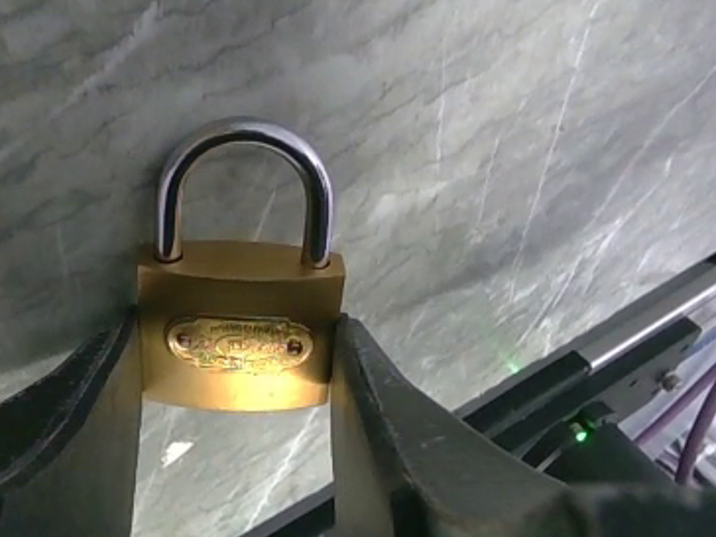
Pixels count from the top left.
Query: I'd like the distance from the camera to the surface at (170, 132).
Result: 4.9 inches
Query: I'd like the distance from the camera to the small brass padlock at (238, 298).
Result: 5.3 inches
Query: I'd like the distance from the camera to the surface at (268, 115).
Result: 5.3 inches
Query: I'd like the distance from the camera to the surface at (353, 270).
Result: 7.4 inches
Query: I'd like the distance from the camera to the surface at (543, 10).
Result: 6.5 inches
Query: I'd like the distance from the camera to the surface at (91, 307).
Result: 5.5 inches
